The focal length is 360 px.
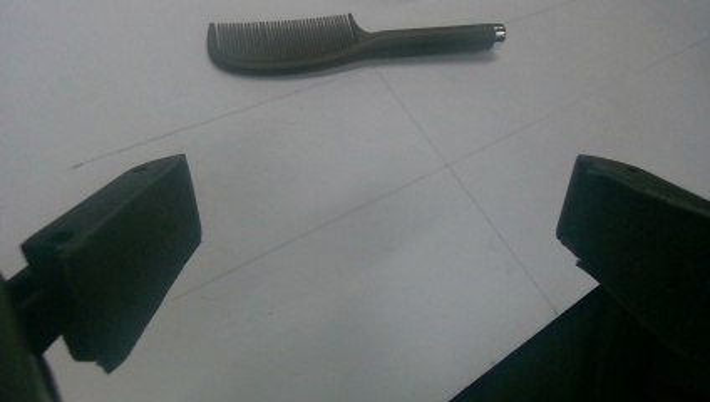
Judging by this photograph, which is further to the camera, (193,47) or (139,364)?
(193,47)

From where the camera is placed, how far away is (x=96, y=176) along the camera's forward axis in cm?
19.2

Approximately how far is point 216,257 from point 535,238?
18.2 centimetres

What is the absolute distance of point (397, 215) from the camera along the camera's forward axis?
21.1 cm

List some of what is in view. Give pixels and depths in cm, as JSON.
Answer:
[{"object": "comb", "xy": [335, 44], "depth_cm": 25.9}]

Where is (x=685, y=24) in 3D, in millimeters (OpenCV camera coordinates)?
(318, -168, 346)

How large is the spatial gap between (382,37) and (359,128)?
0.075 m

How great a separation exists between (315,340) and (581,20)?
35.3cm

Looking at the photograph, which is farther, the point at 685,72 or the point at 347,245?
the point at 685,72

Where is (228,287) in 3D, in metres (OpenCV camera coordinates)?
(-0.061, 0.043, 0.178)

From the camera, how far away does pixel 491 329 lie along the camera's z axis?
0.189 metres

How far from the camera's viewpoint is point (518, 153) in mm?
245

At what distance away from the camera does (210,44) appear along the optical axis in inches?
9.58

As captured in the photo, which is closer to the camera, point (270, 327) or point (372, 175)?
point (270, 327)

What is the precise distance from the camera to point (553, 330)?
0.638 ft

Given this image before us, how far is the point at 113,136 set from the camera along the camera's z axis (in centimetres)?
20.4

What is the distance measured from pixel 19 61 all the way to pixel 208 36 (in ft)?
0.359

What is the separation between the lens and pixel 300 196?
0.206m
